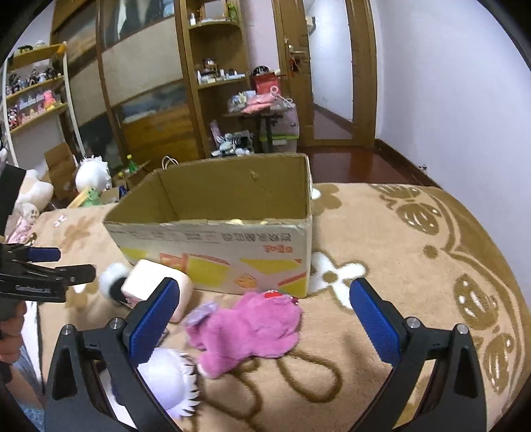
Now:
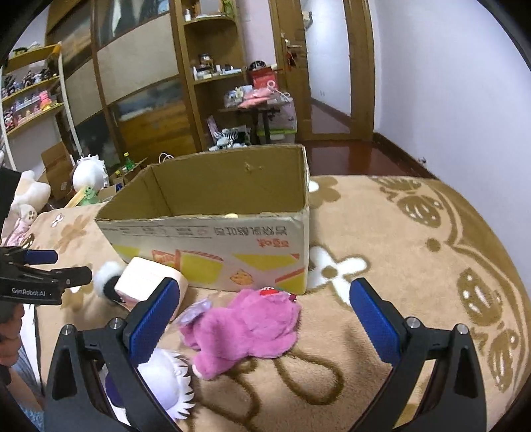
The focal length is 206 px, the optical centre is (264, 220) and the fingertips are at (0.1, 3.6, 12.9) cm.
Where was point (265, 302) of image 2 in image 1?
[269, 304]
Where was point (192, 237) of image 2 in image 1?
[201, 241]
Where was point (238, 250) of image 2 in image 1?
[244, 255]
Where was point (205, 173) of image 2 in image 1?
[211, 180]
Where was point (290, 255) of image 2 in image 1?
[293, 260]
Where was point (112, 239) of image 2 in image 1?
[119, 242]
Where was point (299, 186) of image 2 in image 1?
[302, 195]
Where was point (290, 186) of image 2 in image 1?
[294, 195]
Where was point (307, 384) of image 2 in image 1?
[308, 383]
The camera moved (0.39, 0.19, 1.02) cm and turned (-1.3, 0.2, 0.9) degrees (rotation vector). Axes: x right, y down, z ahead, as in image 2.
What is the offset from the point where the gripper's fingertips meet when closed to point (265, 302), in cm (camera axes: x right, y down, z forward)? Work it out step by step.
Same point in image 1: (269, 304)
Lens distortion: small
Corrected for the turn = (269, 304) rotated by (1.3, -0.2, -0.9) degrees = (270, 299)
Shift in x = 270 - 265 = 5 px, too small to triangulate
Depth by eye ≈ 16.0 cm
Right of the camera ≈ 0.0 cm
Down from the camera ≈ 6.7 cm
Offset = (right, down, depth) - fingertips = (0.0, 6.7, 16.0) - (0.1, 3.6, 12.9) = (-0.1, 3.1, 3.1) cm
Between the fingers? no
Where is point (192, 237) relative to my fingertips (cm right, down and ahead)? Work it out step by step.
Same point in image 1: (201, 241)
Lens distortion: small
Corrected for the turn = (201, 241) rotated by (1.3, -0.2, -0.9) degrees = (201, 237)
Shift in x = 201 - 192 = 9 px, too small to triangulate
Depth by eye ≈ 16.9 cm
Right of the camera ≈ -6.2 cm
Down from the camera ≈ 1.4 cm
Offset = (right, down, depth) - fingertips = (-6.2, 1.4, 16.9) - (0.1, 3.6, 12.9) = (-6.3, -2.2, 4.0) cm
Between the fingers? no
